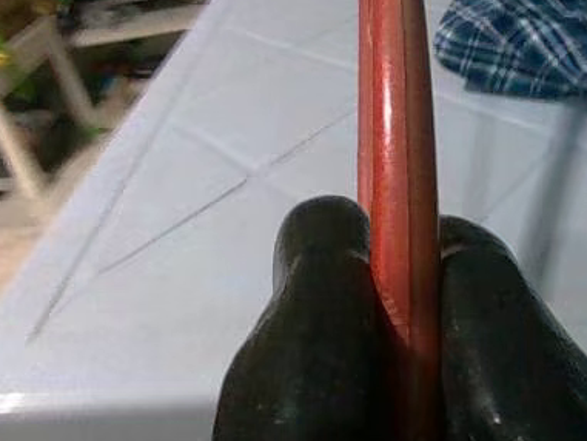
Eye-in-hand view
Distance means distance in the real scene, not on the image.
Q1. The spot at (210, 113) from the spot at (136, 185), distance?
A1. 0.084 m

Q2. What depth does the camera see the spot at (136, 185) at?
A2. 0.329 m

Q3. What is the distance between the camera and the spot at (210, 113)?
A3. 0.391 m

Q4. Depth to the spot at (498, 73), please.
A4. 0.321 m

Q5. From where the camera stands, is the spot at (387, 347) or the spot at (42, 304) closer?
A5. the spot at (387, 347)

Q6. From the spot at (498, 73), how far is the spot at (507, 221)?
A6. 0.111 m

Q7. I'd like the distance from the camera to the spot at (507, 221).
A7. 0.247 m

